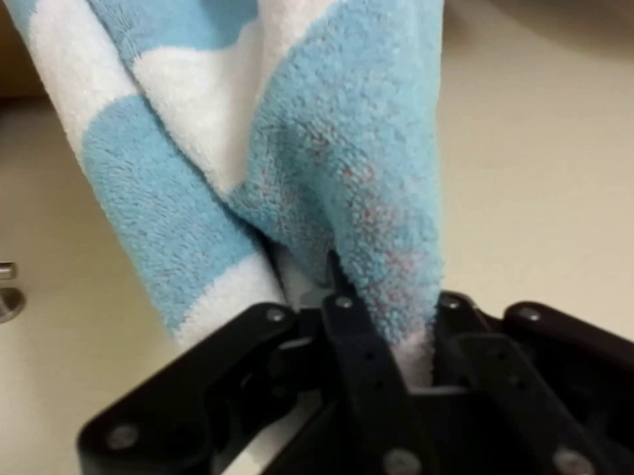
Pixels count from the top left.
farther one between pixel (327, 325) and pixel (563, 415): pixel (327, 325)
range pixel (327, 325) to pixel (432, 365): 1.3 inches
camera range to pixel (451, 86): 38.4 inches
